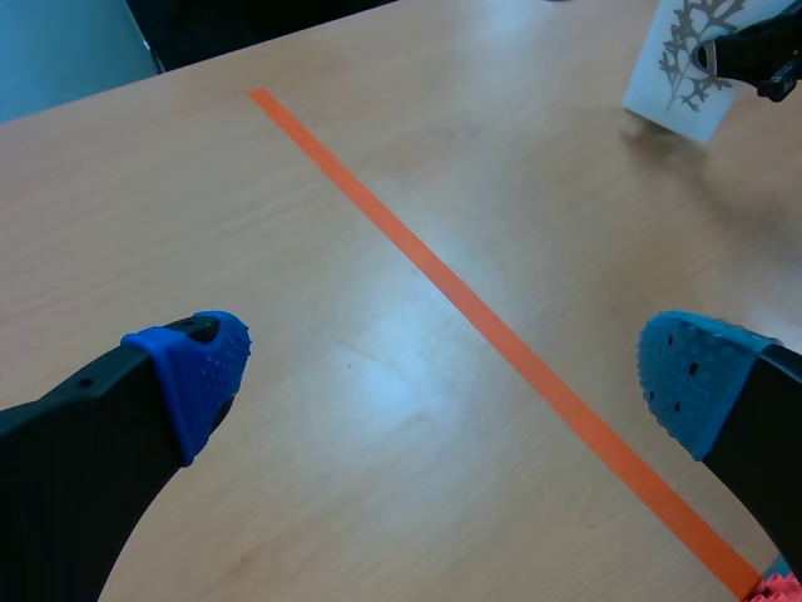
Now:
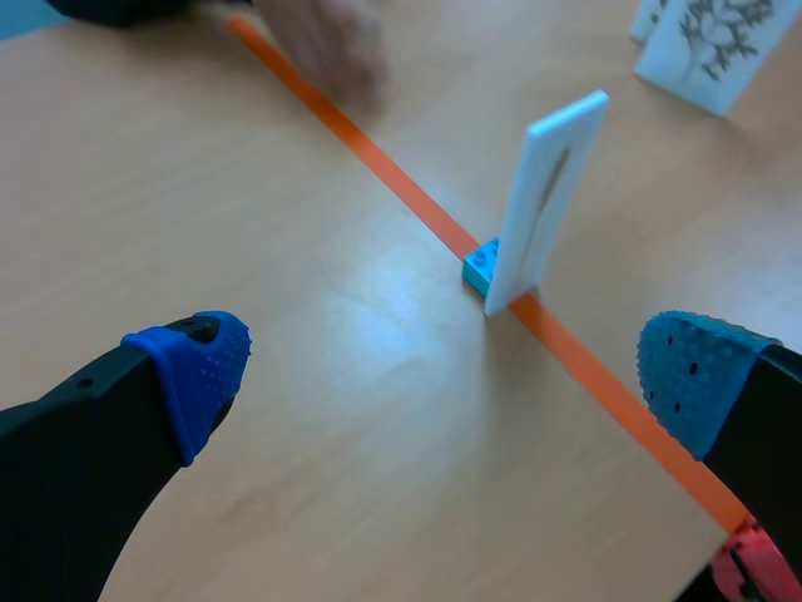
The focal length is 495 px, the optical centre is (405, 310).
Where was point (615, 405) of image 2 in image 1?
[620, 465]
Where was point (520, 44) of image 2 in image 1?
[522, 116]
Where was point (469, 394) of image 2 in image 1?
[474, 451]
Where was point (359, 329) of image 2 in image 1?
[367, 384]
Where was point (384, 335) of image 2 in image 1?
[391, 391]
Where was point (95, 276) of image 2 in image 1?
[113, 328]
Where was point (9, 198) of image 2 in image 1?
[36, 252]
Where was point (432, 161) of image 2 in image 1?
[440, 223]
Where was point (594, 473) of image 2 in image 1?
[600, 534]
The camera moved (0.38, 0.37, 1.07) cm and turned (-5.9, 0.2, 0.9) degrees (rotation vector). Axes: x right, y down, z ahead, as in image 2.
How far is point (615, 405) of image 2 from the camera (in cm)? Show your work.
In image 1: (620, 465)
Lens distortion: small
Without the rotation = (620, 465) rotated by (5.9, -0.2, -0.9) degrees = (614, 407)
Disparity in y = 407 - 405 = 2 px, too small to triangulate
Estimated depth ≈ 29.5 cm
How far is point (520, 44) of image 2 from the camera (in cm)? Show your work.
In image 1: (522, 116)
Lens distortion: small
Without the rotation = (522, 116) rotated by (5.9, -0.2, -0.9) degrees = (522, 53)
Disparity in y = 53 - 44 = 9 px, too small to triangulate
Estimated depth ≈ 46.5 cm
